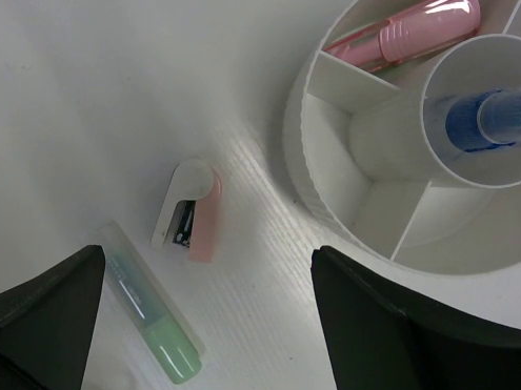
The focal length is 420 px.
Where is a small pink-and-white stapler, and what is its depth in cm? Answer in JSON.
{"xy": [191, 209], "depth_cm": 26.8}
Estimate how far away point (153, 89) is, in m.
0.285
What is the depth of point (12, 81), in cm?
28.5
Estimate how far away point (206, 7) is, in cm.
28.1
